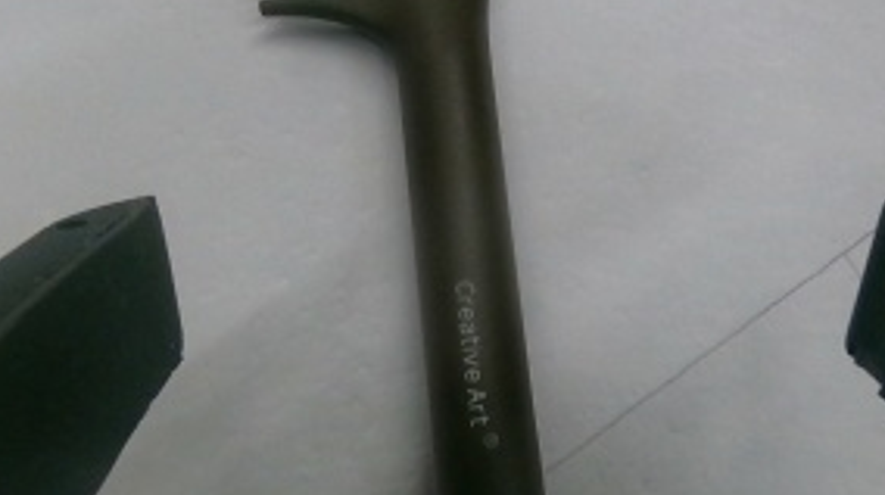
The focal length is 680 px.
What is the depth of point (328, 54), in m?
0.140
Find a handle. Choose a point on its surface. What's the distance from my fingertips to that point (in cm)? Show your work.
Where the fingertips would meet: at (500, 254), depth ≈ 10.8 cm
Handle: at (487, 443), depth ≈ 11.8 cm
Forward = object depth - fingertip depth = 11.8 - 10.8 = 1.0 cm
Right of the fingertips ≈ -0.2 cm
Down from the fingertips ≈ 3.3 cm
Straight-line distance = √(forward² + right² + down²) = √(1.0² + (-0.2)² + 3.3²) = 3.5 cm
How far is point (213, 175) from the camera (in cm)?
13.5
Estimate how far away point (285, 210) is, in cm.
13.5
